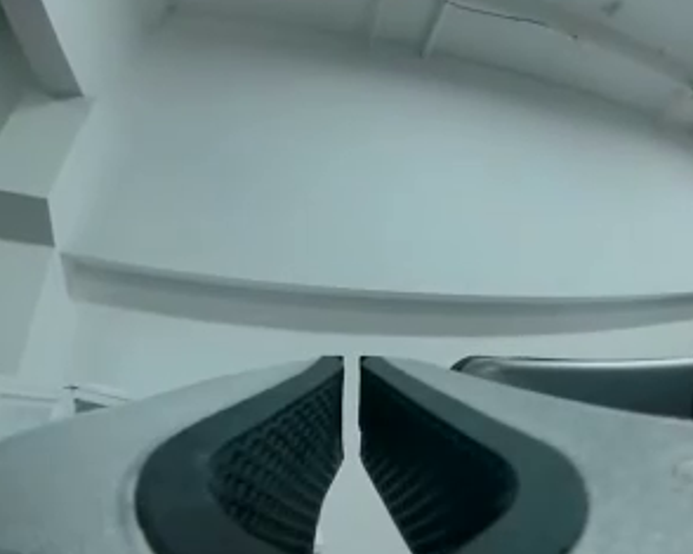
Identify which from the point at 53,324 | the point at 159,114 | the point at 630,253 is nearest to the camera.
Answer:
the point at 53,324

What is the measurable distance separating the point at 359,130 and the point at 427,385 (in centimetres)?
174.6

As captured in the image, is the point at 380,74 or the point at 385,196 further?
the point at 380,74

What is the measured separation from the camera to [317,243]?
144.3 cm

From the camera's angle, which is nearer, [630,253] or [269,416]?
[269,416]

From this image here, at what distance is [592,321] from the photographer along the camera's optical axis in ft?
5.757

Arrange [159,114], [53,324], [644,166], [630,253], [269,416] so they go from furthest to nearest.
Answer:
[644,166], [630,253], [159,114], [53,324], [269,416]

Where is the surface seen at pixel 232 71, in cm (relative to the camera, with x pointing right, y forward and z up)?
(-63.4, 163.8, 106.9)

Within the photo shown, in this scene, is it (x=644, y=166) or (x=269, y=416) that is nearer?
(x=269, y=416)

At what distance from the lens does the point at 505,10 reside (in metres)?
1.600

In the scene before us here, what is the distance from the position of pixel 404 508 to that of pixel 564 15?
2897mm

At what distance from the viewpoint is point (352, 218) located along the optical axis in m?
1.507

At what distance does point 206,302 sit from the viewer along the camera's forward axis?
144.8 cm

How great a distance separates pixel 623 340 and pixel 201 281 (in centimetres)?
221.2

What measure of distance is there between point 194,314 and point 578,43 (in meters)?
2.787

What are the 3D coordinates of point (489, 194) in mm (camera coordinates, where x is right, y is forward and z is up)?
(732, 1696, 401)

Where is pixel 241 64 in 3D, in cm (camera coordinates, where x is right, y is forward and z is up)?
(-59.6, 166.6, 113.3)

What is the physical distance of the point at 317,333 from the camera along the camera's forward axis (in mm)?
1500

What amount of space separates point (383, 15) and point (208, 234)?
5.380 ft

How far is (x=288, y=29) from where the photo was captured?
71.76 inches

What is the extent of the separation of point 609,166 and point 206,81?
2608 mm

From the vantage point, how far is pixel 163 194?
4.520 ft

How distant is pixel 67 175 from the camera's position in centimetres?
117.1
